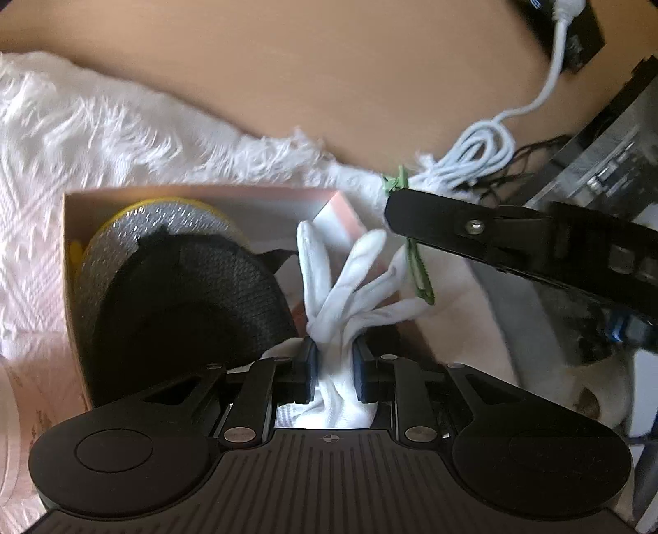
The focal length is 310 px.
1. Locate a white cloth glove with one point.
(350, 284)
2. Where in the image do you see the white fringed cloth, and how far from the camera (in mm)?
(82, 136), 125 millimetres
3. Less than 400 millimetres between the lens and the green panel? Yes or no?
can't see any green panel
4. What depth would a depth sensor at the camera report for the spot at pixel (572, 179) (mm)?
269 millimetres
